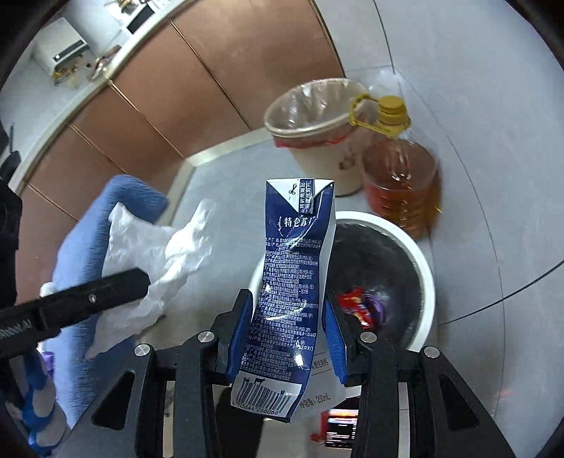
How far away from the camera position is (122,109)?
65.3 cm

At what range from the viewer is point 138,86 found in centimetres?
60.9

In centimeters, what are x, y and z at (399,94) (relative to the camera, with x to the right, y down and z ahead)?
(29.0, -37.4, 41.0)

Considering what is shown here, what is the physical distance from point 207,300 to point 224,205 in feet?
1.255

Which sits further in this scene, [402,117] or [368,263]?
[368,263]

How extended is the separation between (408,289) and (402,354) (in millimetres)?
238

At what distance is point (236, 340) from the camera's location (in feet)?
0.249

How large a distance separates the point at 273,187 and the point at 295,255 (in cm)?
3.7

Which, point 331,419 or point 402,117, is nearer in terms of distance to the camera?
point 402,117

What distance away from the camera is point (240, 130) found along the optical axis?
0.880m

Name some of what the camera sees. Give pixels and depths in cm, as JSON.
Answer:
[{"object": "squashed milk carton", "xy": [293, 282], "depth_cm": 10.5}, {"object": "black bag", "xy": [392, 270], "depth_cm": 30.8}]

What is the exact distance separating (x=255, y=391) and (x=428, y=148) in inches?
18.97

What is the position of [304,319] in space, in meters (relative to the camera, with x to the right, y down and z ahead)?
(0.009, 0.038, 0.099)

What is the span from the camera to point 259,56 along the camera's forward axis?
1.807ft

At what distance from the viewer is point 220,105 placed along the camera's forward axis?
0.751m

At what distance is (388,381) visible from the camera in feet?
0.164

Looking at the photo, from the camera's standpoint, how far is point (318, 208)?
106 millimetres

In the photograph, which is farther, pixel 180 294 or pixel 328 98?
pixel 180 294
